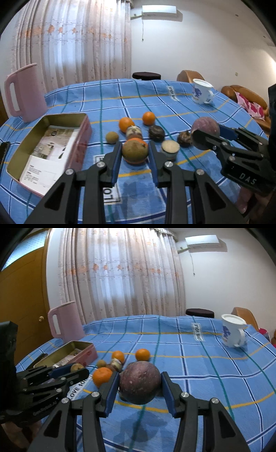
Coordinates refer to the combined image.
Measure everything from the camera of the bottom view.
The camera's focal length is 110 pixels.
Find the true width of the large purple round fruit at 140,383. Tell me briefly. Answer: 4.3 centimetres wide.
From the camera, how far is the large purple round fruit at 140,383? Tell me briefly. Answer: I'd estimate 9.5 centimetres.
